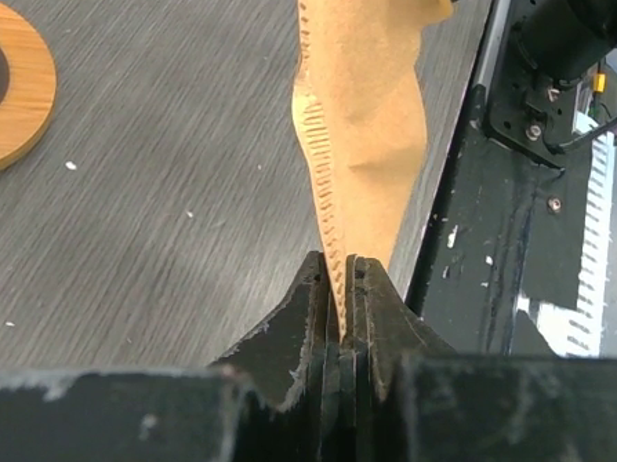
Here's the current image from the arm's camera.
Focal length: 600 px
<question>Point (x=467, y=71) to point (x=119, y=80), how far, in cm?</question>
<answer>Looks like 24.5 centimeters.</answer>
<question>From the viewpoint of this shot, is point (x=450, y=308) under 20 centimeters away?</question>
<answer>No</answer>
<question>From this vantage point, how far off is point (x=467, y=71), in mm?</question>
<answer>Its depth is about 430 millimeters.</answer>
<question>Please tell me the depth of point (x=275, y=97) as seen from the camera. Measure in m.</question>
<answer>Estimated at 0.361 meters.</answer>
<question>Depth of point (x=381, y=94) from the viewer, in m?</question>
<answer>0.132 meters, roughly.</answer>
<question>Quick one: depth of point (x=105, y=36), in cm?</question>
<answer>Its depth is about 33.6 centimeters.</answer>
